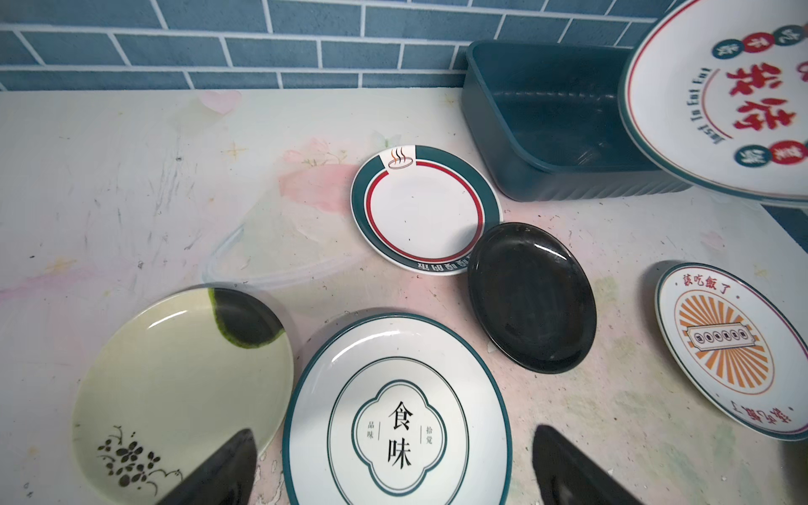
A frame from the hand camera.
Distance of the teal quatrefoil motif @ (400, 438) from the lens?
~0.240 m
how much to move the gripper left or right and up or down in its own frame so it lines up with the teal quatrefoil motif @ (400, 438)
right: 0.008 m, then down: 0.134 m
